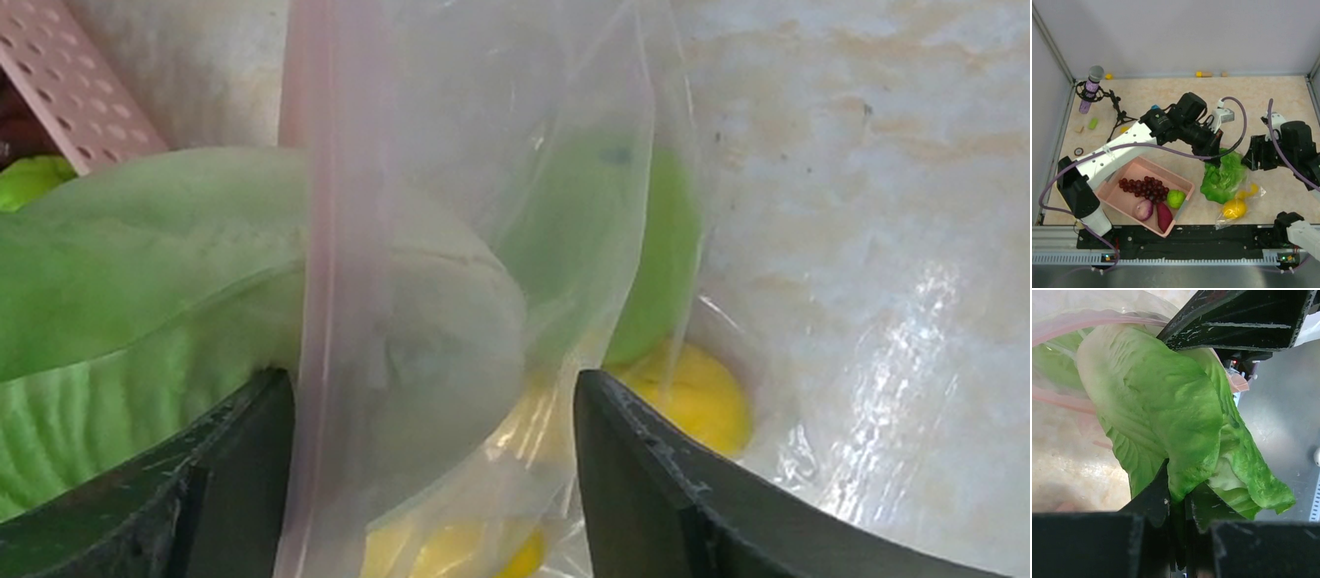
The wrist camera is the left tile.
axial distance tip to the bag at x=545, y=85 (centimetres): 19.6
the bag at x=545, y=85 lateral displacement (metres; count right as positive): 0.041
